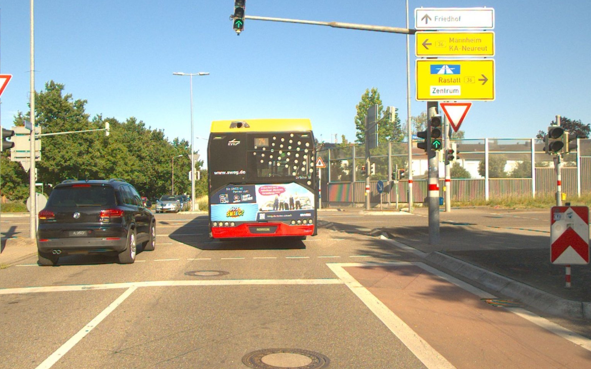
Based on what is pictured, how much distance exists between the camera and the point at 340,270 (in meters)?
11.4

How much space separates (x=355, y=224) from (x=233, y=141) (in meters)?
9.57

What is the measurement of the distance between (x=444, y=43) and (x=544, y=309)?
9.00m

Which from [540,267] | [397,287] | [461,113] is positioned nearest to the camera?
[397,287]

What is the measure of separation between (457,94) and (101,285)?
10032 mm

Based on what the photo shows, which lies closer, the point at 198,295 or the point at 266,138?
the point at 198,295

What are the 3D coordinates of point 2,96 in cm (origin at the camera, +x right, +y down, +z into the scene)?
(-683, -197, 1426)

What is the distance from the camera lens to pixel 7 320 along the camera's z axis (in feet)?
23.7

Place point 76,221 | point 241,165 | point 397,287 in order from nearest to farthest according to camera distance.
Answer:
point 397,287
point 76,221
point 241,165

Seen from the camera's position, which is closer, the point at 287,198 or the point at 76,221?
the point at 76,221

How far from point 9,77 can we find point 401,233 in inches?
442

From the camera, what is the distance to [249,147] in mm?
13957

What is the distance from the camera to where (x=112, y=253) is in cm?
1199

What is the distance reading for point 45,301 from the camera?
850 centimetres

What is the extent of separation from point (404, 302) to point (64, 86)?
6730 centimetres

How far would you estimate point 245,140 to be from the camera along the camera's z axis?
1392 cm

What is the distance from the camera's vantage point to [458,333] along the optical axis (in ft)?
21.5

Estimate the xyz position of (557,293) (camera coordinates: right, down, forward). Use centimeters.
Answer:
(345, 137, 829)

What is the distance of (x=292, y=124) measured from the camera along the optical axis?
14131 millimetres

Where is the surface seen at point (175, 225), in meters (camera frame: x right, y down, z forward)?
(-4.58, 1.49, 23.51)

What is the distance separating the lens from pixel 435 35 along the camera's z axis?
51.5 feet

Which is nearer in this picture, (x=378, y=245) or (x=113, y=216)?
(x=113, y=216)

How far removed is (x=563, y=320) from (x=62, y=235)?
27.9ft
